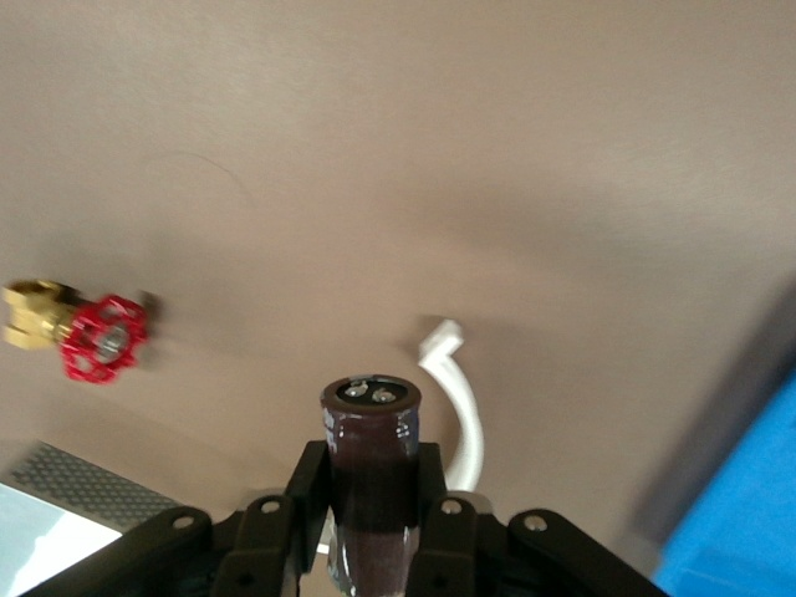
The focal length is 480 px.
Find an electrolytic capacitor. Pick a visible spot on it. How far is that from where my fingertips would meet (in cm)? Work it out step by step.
Where the fingertips would meet: pixel (371, 486), depth ≈ 16.4 cm
Electrolytic capacitor: pixel (371, 470), depth ≈ 13.0 cm
Ahead = object depth - fingertip depth = 13.0 - 16.4 = -3.4 cm
Right of the fingertips ≈ 0.2 cm
Down from the fingertips ≈ -1.7 cm
Total distance = √(ahead² + right² + down²) = √((-3.4)² + 0.2² + (-1.7)²) = 3.8 cm
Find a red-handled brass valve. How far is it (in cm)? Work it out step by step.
Position in the image: (90, 336)
Opposite edges: (8, 321), (142, 344)
Apparent span = √((142 - 8)² + (344 - 321)²) = 136 px
True span ≈ 7.4 cm
Depth = focal length · true span / apparent span = 480 · 7.4 / 136 = 26.1 cm
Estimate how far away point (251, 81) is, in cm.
25.0
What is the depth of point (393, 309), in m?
0.289
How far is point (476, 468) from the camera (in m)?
0.296
